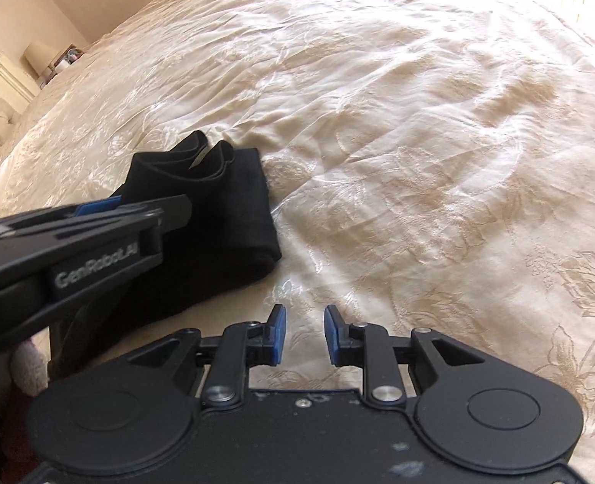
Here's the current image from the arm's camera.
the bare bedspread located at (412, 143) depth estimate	8.6 in
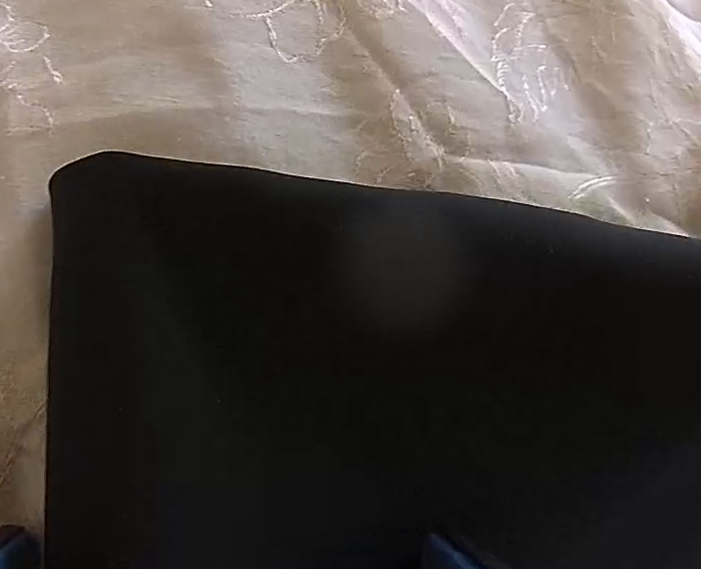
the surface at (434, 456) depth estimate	6.0 in
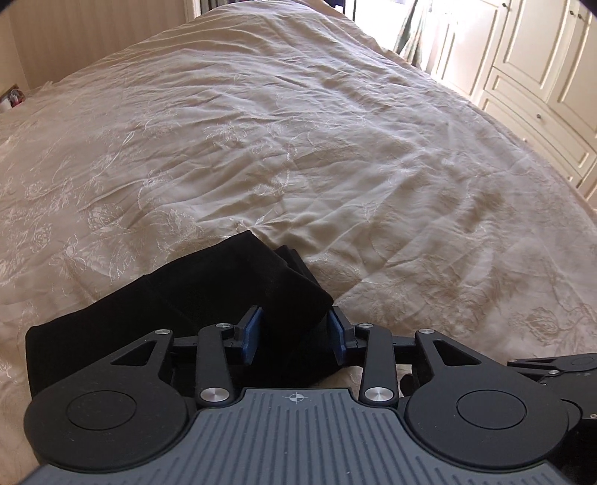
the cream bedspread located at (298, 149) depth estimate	14.6 in
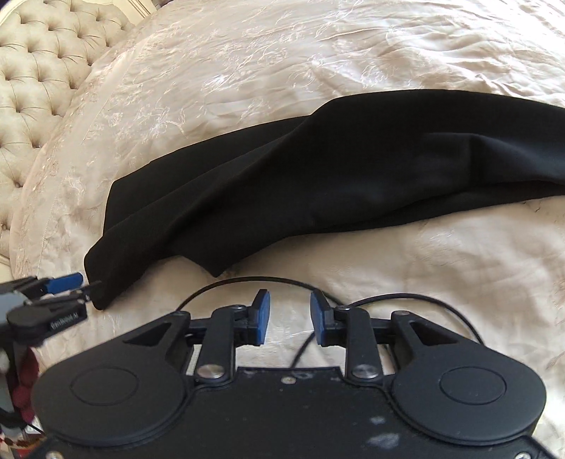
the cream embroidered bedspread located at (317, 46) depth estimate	12.9 in
